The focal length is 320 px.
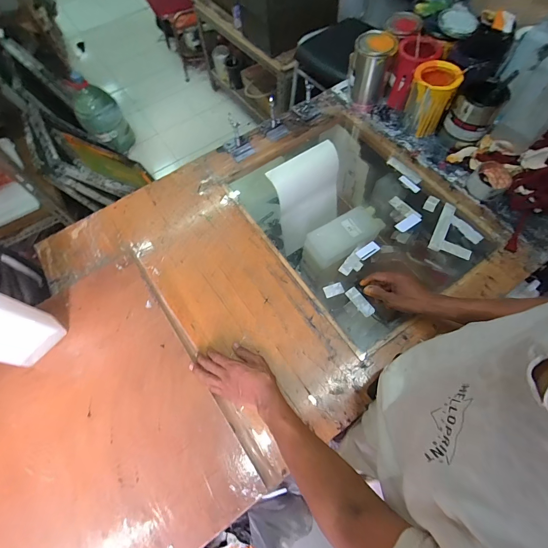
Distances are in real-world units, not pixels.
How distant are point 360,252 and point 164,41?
2172 mm

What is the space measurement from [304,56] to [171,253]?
0.92 meters

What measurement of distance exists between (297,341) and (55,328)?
474 mm

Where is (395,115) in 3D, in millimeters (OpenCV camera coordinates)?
(337, -441, 878)

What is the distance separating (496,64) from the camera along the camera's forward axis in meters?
0.84

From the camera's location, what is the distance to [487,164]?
738 mm

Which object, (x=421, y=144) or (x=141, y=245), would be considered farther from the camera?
(x=421, y=144)

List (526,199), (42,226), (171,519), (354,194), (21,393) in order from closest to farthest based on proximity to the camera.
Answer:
(171,519), (21,393), (526,199), (354,194), (42,226)

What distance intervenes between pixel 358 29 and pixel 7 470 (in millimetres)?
1505

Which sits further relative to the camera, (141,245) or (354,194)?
(354,194)

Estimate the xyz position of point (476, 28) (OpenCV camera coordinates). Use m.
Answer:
(0.506, -0.615, 0.790)

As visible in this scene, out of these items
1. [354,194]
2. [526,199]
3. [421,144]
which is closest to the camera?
[526,199]

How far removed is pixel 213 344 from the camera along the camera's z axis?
63.8cm

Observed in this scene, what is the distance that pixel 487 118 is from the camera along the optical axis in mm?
732

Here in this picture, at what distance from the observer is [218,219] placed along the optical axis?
77.0cm

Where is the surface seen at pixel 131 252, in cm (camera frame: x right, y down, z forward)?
(-33.0, -5.0, 72.9)

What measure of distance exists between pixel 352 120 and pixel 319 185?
0.699 feet

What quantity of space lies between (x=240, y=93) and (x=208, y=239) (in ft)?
4.47

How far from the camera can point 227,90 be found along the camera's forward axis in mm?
1816

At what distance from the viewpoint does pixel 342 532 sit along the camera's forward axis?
34.8 centimetres

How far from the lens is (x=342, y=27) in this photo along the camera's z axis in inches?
43.86

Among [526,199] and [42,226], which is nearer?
[526,199]

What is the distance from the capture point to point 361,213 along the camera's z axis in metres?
0.86
